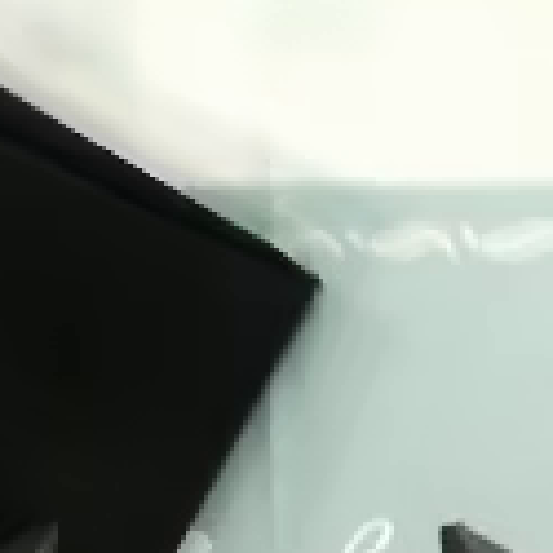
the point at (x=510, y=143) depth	0.319 m
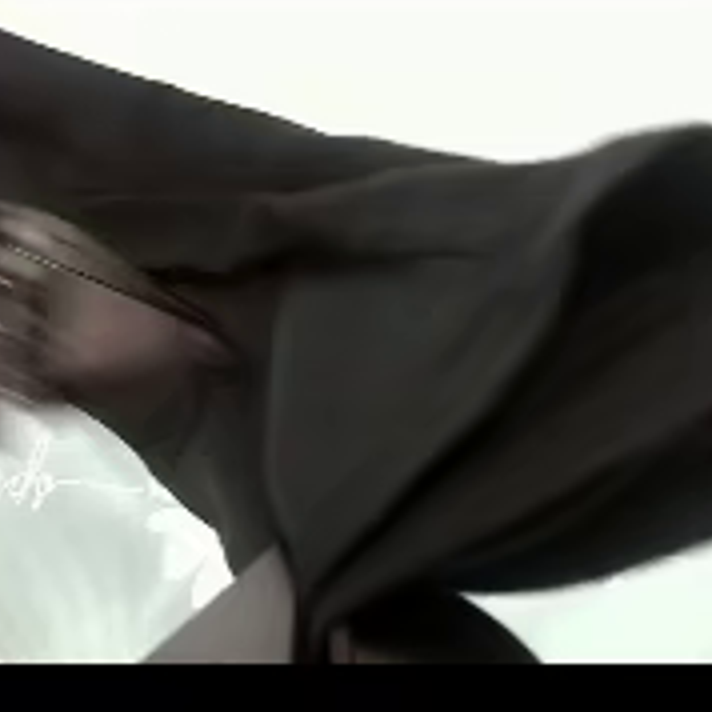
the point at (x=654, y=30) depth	0.403 m
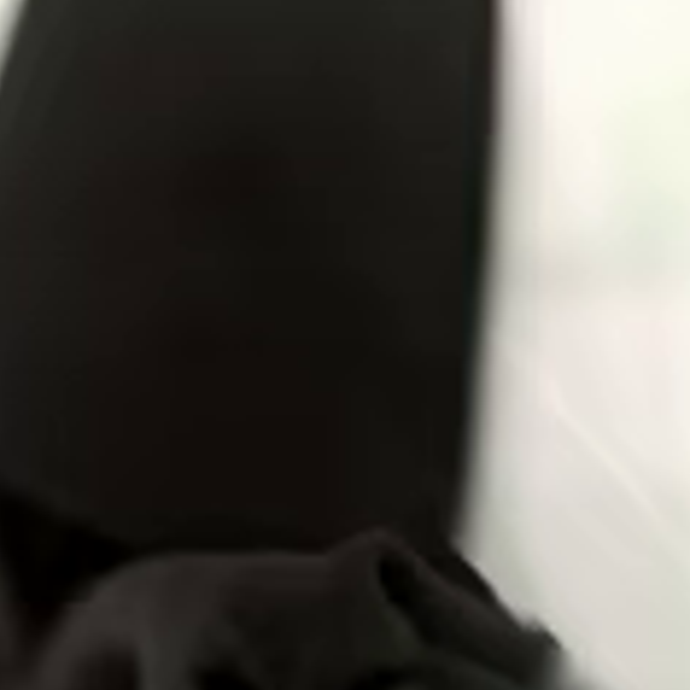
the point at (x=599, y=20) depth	0.267 m
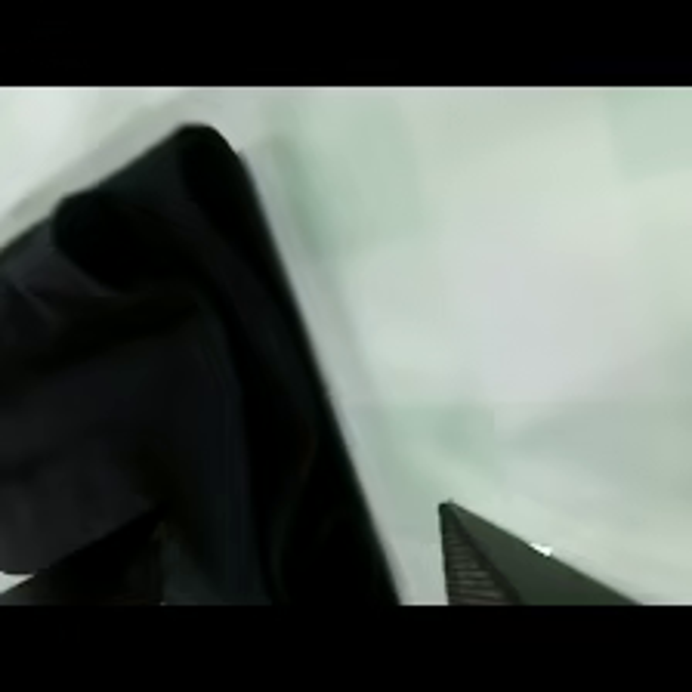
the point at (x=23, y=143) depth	0.259 m
